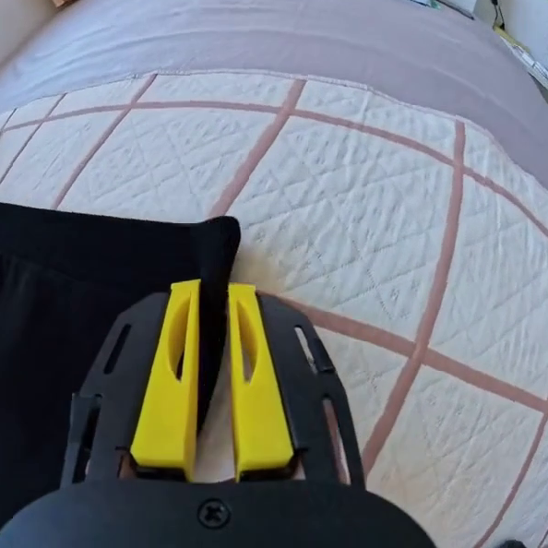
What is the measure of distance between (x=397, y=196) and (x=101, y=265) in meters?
0.236

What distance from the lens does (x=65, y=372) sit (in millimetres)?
145

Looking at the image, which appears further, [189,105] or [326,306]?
[189,105]

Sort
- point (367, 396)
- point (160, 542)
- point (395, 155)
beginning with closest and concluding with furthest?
point (160, 542), point (367, 396), point (395, 155)

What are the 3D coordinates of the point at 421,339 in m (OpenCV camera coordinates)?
(0.101, 0.039, 0.158)

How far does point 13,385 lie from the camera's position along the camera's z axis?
133mm

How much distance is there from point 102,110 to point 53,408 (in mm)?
330

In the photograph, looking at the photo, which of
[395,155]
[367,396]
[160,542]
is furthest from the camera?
[395,155]

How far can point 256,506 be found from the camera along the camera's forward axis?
39 mm

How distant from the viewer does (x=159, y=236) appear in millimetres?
177

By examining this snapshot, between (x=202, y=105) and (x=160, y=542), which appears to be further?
(x=202, y=105)

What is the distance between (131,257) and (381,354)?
0.187 m

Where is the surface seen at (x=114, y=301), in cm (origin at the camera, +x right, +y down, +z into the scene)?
(-11.5, 1.7, 16.3)

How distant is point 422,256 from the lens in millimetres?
176

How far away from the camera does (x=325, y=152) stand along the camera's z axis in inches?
8.02

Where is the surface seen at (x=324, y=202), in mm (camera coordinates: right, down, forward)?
(37, -52, 188)

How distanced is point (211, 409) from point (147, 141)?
9.43 inches

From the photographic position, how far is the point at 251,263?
0.173 metres

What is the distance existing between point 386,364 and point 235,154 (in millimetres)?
192

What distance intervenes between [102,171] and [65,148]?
90 mm

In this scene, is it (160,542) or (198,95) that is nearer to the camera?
(160,542)

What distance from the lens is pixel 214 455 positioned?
133 millimetres

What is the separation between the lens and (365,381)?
150 mm
